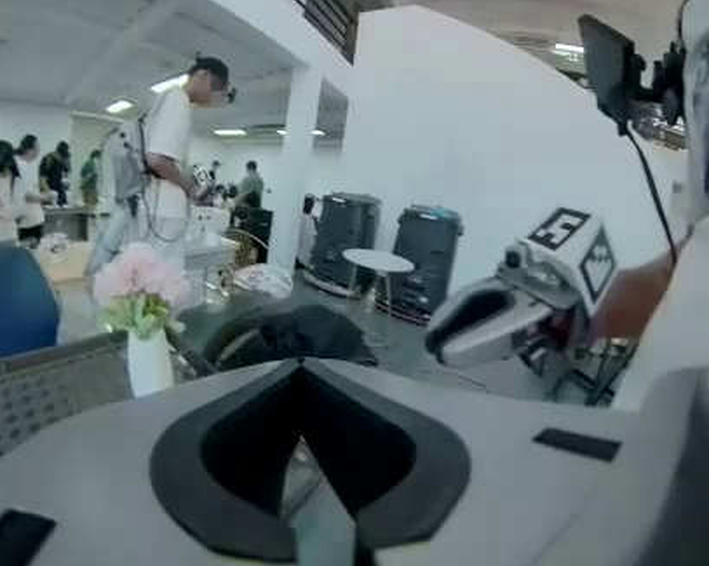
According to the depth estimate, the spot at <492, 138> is 2.54 m from the camera.
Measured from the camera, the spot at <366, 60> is 2.74 m away.
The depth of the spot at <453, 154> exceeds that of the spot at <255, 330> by 1.82 m.
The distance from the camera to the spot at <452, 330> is 0.27 m.
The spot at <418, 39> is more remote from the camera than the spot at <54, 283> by 1.54 m.
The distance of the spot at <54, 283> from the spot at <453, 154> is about 3.65 m.
